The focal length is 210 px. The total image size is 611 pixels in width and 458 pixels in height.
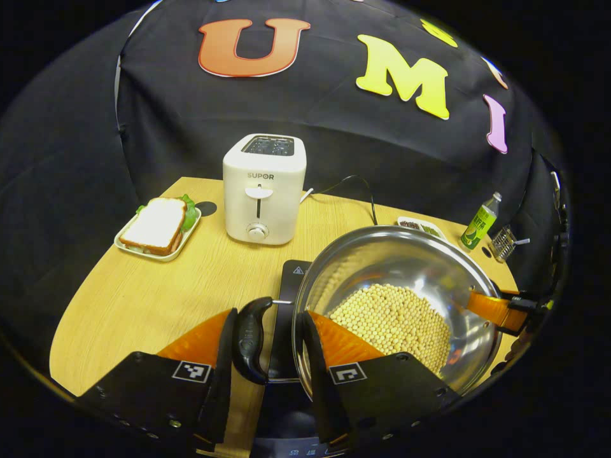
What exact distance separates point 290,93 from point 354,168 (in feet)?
1.026

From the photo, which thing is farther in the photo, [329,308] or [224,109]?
[224,109]

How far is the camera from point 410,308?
221 millimetres

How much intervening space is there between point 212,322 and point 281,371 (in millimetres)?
95

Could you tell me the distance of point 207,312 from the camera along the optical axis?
8.33 inches

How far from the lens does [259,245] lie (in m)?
0.330

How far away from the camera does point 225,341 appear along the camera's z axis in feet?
0.304

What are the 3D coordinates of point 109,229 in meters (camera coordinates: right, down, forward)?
(-0.617, -0.002, 0.424)

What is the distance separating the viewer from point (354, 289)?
23.5 centimetres

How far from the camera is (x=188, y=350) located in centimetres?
7.4

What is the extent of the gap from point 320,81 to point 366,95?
13.9 cm

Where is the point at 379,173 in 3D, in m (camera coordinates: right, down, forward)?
(0.239, -0.199, 0.600)

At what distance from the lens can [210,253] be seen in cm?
29.1

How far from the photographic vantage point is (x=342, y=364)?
0.235 ft

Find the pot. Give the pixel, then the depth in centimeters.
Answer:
(398, 306), 22.3 centimeters

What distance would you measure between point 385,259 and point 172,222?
12.77 inches

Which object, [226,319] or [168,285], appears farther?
[168,285]

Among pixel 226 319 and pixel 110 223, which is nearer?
pixel 226 319
